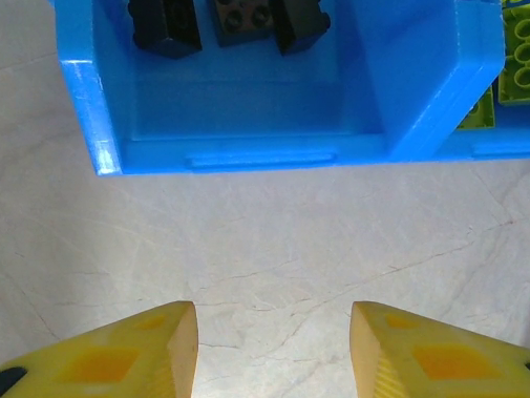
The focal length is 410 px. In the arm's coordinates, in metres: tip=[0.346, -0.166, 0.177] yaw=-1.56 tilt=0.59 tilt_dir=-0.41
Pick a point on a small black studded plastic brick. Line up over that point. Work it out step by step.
Small black studded plastic brick: pixel (163, 12)
Spot straight below the gripper: (202, 248)
Offset right in the image ~ -0.025 m
Offset up in the image ~ 0.121 m
Image right, in the arm's axes = (cos(yaw), sin(yaw)) = (cos(-1.56), sin(-1.56)) = (0.011, -1.000)
Image up, in the arm's axes = (-sin(yaw), cos(yaw)) = (1.000, 0.011)
Move = offset right * image right + offset up * image up = -0.025 * (0.011, -1.000) + 0.121 * (1.000, 0.011) = (0.121, 0.026) m
Target = tip + move = (0.346, -0.166) + (0.121, 0.026) = (0.467, -0.140) m
Distance to move = sqrt(0.121**2 + 0.026**2) = 0.124 m
Already lined up (within 0.02 m)? 0.124 >= 0.02, so no
